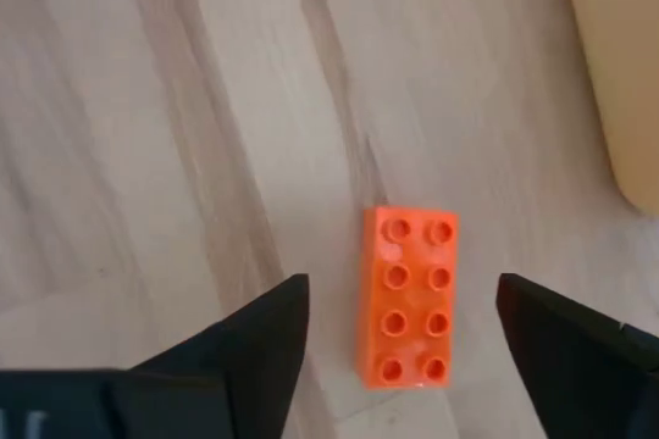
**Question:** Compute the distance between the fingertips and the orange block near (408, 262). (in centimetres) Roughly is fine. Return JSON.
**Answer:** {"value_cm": 3}

